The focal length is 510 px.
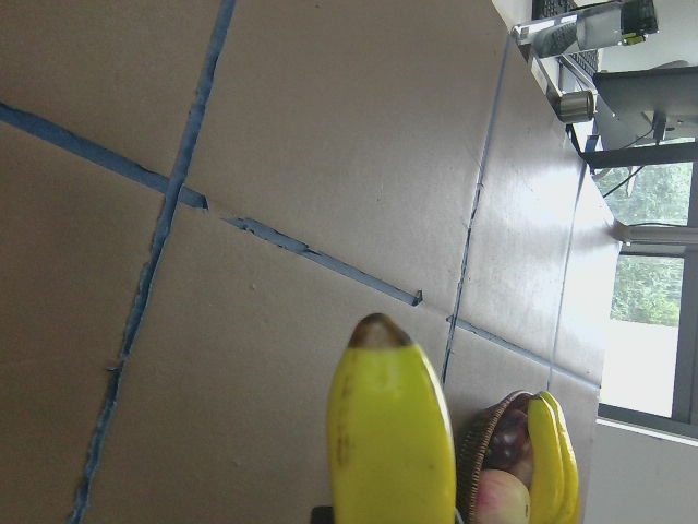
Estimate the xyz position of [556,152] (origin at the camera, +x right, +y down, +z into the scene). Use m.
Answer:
(0.355, -0.193, 0.870)

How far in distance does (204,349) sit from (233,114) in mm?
160

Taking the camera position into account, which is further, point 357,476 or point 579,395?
point 579,395

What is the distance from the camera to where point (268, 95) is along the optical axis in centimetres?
36.7

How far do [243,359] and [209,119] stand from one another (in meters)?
0.166

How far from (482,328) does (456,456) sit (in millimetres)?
167

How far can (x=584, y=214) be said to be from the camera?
1024 millimetres

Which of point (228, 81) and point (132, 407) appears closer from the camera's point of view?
point (132, 407)

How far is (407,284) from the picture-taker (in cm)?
52.5

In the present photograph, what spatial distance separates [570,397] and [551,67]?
2.171 ft

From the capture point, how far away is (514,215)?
29.02 inches

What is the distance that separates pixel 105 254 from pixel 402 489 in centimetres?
21.4

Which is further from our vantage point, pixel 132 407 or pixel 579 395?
pixel 579 395

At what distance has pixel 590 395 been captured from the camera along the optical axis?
3.737 ft

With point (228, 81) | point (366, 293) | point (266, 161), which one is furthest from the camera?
point (366, 293)

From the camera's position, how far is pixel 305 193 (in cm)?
40.3

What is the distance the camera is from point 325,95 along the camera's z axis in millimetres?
413

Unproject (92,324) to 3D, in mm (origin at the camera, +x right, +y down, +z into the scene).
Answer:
(-142, 33, 279)

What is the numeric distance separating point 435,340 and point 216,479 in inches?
11.89

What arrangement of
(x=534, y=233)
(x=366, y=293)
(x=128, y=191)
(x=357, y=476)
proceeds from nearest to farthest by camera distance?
1. (x=357, y=476)
2. (x=128, y=191)
3. (x=366, y=293)
4. (x=534, y=233)

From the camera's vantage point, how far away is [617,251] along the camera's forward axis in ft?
4.216

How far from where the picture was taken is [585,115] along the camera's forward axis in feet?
3.129

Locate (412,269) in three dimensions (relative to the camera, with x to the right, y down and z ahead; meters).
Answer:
(0.066, 0.004, 0.531)
